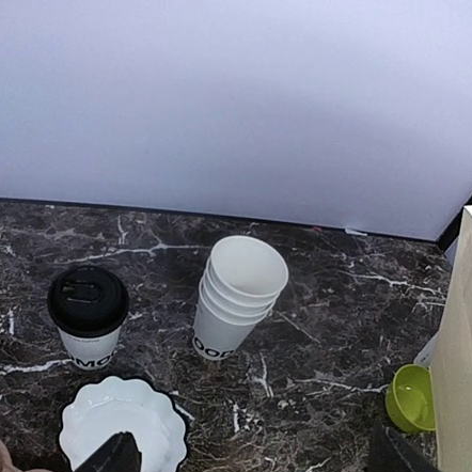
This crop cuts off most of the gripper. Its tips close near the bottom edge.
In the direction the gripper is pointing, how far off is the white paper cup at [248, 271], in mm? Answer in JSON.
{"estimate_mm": 308}
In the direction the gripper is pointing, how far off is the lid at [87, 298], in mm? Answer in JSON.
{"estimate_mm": 236}
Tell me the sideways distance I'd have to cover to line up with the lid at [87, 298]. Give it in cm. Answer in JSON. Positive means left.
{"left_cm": 16.4}
